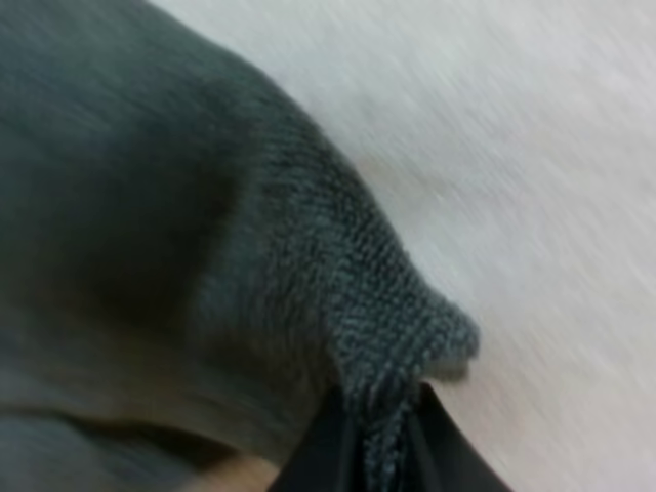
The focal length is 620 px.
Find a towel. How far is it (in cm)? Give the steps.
Pixel: (205, 237)
Endpoints: (180, 428), (262, 74)
Size in pixels = √((262 - 180)² + (428 - 74)²) = 363 px
Physical size ≈ 14.4 cm
Distance from the camera = focal length × physical size / size in pixels = 620 × 14.4 / 363 = 24.6 cm
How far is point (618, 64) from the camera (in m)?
0.324
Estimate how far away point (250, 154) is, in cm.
23.8
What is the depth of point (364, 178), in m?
0.270
